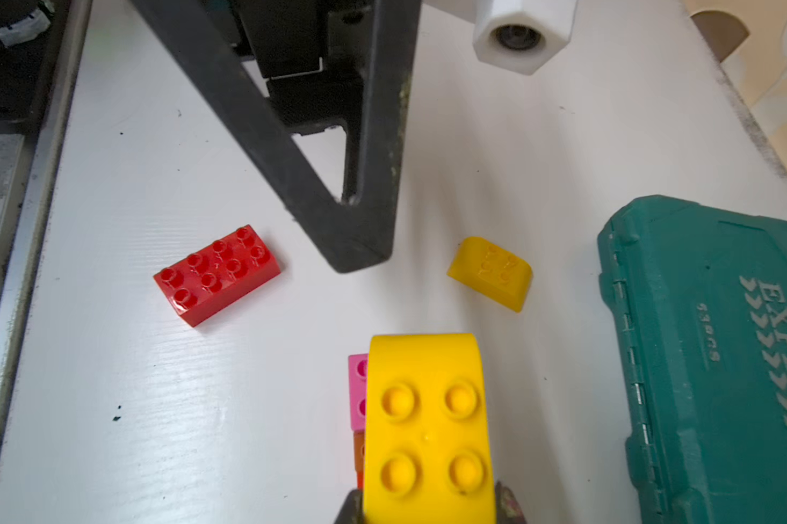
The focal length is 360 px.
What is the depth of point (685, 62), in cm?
46.1
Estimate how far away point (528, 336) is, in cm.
27.6
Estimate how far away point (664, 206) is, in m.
0.28
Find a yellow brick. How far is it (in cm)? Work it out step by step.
Location: (429, 507)
Edges: (365, 459), (489, 457)
Span in the image = sqrt((489 - 365)^2 + (459 - 457)^2) = 124 px
Physical span: about 3.0 cm
Depth = focal length * physical span / span in the image = 360 * 3.0 / 124 = 8.7 cm
